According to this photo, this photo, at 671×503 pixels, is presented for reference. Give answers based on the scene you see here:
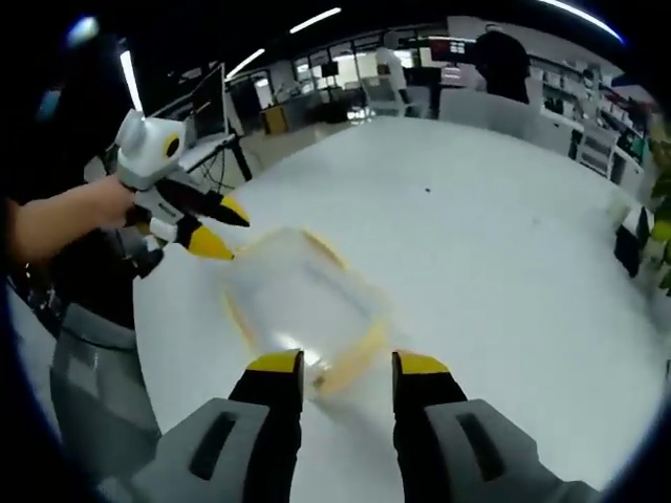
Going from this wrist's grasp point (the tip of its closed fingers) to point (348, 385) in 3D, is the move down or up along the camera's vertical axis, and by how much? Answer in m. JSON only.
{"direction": "down", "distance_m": 0.067}

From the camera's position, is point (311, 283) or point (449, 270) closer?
point (449, 270)

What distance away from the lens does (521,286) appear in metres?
0.207

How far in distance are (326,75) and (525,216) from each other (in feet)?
16.975

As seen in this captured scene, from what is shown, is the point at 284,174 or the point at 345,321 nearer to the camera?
the point at 345,321

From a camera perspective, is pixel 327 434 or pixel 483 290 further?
pixel 483 290

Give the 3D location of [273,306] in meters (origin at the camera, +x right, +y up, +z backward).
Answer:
(-0.090, -0.065, -0.267)

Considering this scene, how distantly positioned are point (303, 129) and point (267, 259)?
4.895m

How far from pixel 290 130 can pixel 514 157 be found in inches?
199.94

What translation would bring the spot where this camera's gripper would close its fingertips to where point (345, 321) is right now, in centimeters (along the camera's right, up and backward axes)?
(-1.0, -1.6, -10.7)

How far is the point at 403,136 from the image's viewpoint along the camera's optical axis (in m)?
0.631

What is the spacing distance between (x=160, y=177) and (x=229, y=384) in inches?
9.82

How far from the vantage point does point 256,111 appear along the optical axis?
4.305 metres

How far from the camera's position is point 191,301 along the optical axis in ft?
0.995

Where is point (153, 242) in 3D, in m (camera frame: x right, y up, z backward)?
(-0.808, 0.055, -0.682)

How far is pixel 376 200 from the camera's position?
0.384 m

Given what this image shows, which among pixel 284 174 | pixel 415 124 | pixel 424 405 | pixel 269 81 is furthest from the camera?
pixel 269 81

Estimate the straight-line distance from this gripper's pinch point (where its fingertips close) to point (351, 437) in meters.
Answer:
0.106

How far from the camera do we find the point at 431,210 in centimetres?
33.7

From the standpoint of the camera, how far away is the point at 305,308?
257 mm

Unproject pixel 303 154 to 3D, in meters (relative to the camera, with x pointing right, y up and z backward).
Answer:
(-0.135, 0.334, -0.672)

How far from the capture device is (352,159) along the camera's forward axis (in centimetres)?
54.7

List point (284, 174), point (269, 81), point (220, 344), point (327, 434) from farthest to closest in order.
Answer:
1. point (269, 81)
2. point (284, 174)
3. point (220, 344)
4. point (327, 434)

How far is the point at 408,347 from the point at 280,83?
599.6 cm

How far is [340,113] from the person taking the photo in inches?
172.91

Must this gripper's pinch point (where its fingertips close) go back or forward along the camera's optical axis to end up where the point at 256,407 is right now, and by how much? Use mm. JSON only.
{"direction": "back", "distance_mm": 71}

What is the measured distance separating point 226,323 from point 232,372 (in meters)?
0.074
